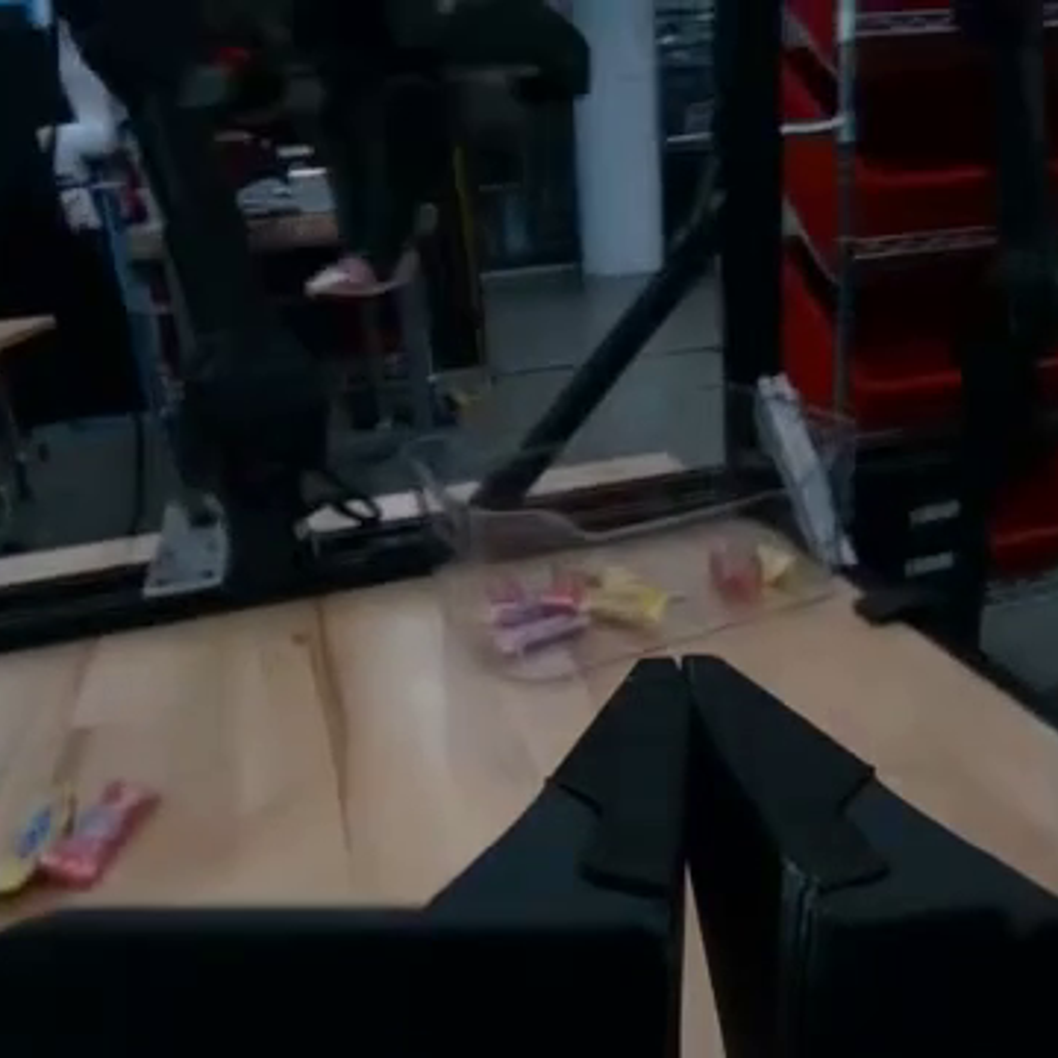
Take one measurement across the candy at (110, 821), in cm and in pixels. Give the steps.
True size ~ 5.2 cm
Edges: (60, 879), (139, 788)
Apparent size = sqrt((139 - 60)**2 + (879 - 788)**2) = 121 px
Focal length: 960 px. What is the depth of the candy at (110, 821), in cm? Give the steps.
Depth = focal length * true size / apparent size = 960 * 5.2 / 121 = 41.3 cm
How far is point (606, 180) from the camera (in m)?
4.893
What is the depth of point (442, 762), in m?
0.469
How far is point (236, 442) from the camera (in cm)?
59.9
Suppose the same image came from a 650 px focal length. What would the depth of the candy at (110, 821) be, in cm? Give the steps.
Depth = focal length * true size / apparent size = 650 * 5.2 / 121 = 27.9 cm
